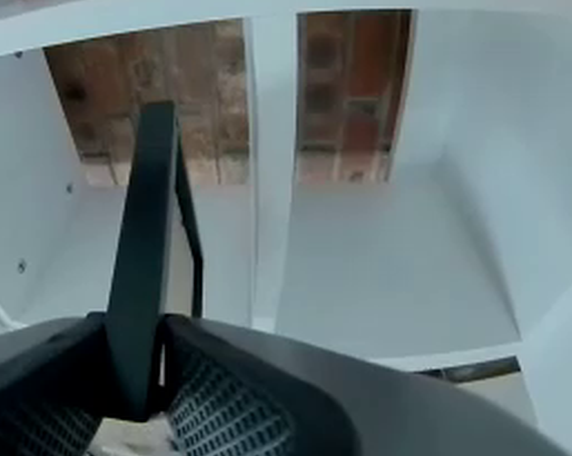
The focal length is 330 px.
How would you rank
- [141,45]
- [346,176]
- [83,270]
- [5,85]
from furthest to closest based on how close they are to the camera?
[346,176] > [141,45] > [83,270] > [5,85]

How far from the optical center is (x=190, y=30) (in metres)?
0.356

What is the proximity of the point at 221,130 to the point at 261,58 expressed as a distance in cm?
37.4

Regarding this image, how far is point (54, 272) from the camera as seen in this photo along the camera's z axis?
31.1 cm

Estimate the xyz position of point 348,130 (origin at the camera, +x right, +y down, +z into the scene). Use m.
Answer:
(0.093, -0.134, 0.493)

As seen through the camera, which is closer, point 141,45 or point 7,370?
point 7,370

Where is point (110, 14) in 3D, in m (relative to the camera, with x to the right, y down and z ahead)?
(-0.055, -0.073, 0.088)

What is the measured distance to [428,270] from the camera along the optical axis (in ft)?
1.193

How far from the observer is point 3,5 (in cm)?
20.5

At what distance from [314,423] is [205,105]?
17.14 inches

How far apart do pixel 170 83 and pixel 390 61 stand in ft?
0.959

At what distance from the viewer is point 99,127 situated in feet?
1.415

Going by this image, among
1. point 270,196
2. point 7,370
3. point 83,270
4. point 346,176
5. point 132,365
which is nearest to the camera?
point 7,370

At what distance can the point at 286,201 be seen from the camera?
155mm

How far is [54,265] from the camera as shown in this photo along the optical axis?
0.316 m

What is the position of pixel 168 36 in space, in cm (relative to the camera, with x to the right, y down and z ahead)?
(-13.1, -23.7, 35.6)

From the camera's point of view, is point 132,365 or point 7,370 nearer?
point 7,370

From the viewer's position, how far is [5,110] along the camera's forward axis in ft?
0.718

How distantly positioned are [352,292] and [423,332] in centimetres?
7.2

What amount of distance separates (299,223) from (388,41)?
252mm

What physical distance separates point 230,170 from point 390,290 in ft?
0.949

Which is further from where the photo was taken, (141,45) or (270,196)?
(141,45)

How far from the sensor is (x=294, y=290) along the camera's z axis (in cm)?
33.8
